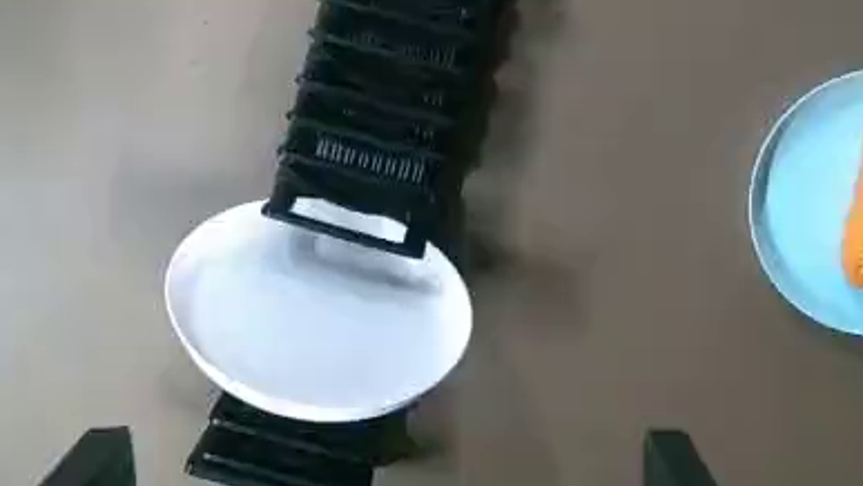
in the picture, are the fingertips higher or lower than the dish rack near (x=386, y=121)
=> lower
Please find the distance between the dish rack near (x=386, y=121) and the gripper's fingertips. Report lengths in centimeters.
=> 42.7cm
